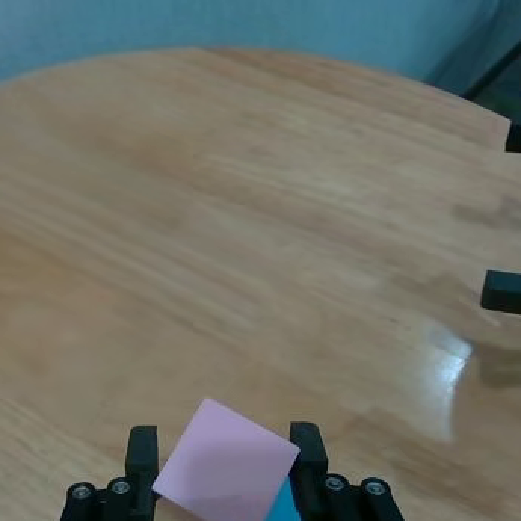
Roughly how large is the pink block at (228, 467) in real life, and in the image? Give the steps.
Actual size ≈ 2.9 cm
Edges: (200, 518), (254, 423)
Size in pixels = √((254 − 200)² + (518 − 423)²) = 109 px
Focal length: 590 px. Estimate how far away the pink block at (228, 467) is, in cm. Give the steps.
Depth = focal length × actual size ÷ size in pixels = 590 × 2.9 ÷ 109 = 15.7 cm
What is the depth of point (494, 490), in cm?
26.0
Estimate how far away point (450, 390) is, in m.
0.28
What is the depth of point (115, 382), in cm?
29.3
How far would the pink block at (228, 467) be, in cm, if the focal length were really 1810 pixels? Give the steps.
Depth = focal length × actual size ÷ size in pixels = 1810 × 2.9 ÷ 109 = 48.2 cm
